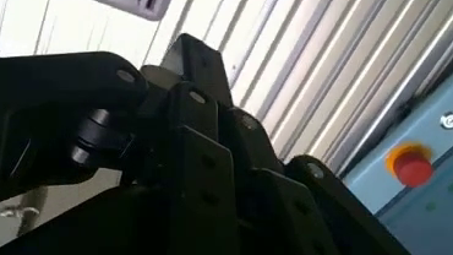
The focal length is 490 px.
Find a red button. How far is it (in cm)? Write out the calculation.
Pixel: (414, 171)
Opposite edges: (400, 154), (425, 183)
Span in pixels = √((425 - 400)² + (183 - 154)²) = 38 px
Actual span ≈ 3.0 cm
Depth = focal length × actual span / span in pixels = 490 × 3.0 / 38 = 38.7 cm
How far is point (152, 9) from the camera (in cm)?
34.5
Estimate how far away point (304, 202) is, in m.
0.093
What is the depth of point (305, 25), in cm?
38.5
